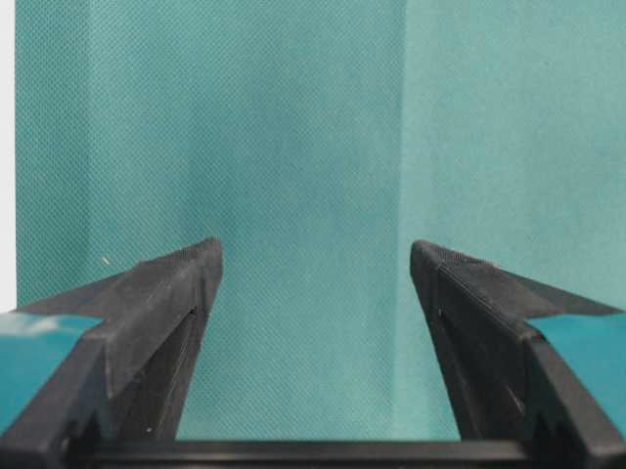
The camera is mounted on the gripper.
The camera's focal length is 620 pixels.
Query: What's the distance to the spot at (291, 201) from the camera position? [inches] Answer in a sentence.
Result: The spot at (291, 201) appears at a camera distance of 9in.
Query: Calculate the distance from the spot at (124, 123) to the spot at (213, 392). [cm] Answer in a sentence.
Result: Taking depth into account, the spot at (124, 123) and the spot at (213, 392) are 10cm apart.
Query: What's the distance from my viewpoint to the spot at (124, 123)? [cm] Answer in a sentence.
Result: The z-distance from the camera to the spot at (124, 123) is 22cm.
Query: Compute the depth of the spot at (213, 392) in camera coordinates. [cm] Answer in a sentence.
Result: The estimated depth of the spot at (213, 392) from the camera is 22cm.
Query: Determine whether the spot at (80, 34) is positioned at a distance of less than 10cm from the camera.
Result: no
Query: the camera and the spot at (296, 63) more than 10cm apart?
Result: yes
